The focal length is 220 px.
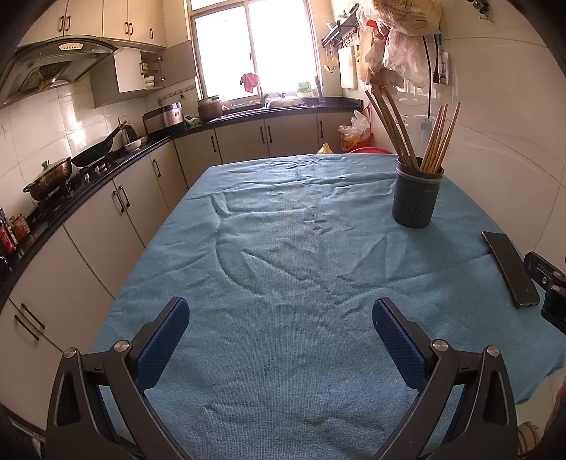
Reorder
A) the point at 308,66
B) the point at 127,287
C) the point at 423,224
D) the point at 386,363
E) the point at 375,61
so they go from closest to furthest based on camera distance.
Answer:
1. the point at 386,363
2. the point at 127,287
3. the point at 423,224
4. the point at 375,61
5. the point at 308,66

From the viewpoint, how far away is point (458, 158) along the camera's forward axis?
0.496m

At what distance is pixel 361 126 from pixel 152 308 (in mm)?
1361

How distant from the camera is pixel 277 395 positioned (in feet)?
0.497

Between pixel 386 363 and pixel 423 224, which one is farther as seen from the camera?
pixel 423 224

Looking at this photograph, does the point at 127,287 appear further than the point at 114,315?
Yes

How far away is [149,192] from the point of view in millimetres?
1156

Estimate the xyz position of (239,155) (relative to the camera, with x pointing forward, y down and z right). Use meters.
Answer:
(1.530, -0.603, -0.312)

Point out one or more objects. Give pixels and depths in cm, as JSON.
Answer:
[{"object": "wrinkled blue tablecloth", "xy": [283, 255], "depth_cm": 30.0}]

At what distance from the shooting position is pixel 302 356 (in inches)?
7.19

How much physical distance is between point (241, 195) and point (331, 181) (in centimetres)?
20.2

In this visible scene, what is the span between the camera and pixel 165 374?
168 mm

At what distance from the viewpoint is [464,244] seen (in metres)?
0.265

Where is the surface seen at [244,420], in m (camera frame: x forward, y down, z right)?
(0.131, 0.155, -0.031)

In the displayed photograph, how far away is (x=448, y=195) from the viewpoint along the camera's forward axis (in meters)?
0.387

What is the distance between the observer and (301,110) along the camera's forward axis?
4.349 feet

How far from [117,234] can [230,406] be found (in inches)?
42.42

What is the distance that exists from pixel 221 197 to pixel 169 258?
0.196 meters
